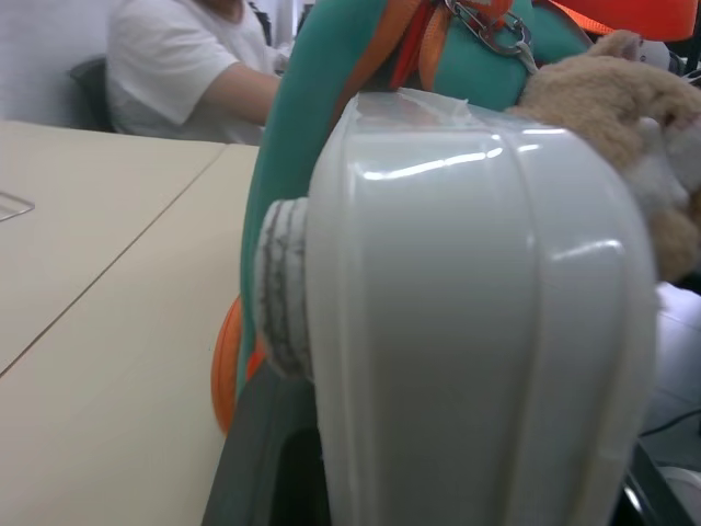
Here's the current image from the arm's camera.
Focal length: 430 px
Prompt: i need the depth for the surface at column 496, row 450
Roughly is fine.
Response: Roughly 6 centimeters.

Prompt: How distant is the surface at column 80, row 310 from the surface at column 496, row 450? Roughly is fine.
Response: The distance is about 36 centimeters.

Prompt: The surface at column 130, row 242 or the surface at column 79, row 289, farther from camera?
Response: My answer is the surface at column 130, row 242.

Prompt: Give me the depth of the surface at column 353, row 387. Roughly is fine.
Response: Estimated at 6 centimeters.

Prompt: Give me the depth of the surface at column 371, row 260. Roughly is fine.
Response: 5 centimeters.

